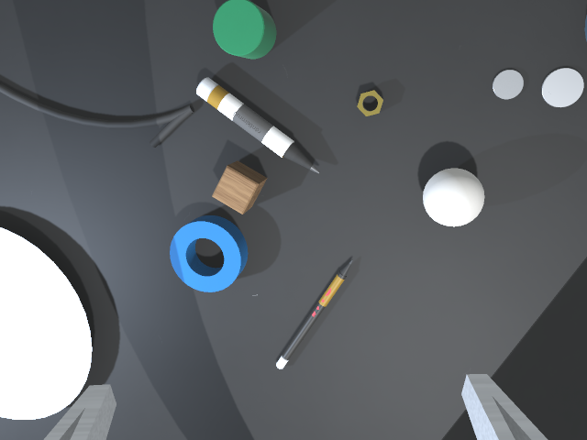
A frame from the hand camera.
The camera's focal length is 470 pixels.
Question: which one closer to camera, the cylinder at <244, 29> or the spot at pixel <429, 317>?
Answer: The cylinder at <244, 29>

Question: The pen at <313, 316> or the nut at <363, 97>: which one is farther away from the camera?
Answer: The pen

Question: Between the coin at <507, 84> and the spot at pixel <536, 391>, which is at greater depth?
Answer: The spot at pixel <536, 391>

